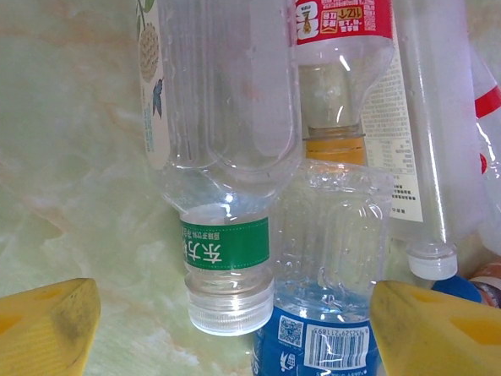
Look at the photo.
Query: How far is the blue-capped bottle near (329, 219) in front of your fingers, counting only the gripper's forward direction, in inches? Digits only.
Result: 2.1
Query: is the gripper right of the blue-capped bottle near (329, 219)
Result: No.
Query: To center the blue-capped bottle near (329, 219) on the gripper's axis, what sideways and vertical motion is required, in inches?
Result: 1.7 right; 0.8 down
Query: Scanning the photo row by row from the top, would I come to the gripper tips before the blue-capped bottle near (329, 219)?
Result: No.
